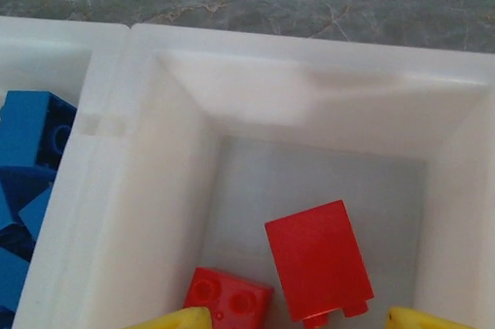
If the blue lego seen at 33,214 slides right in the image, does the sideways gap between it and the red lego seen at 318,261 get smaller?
yes
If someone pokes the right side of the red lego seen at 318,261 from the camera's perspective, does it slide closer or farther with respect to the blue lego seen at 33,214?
closer
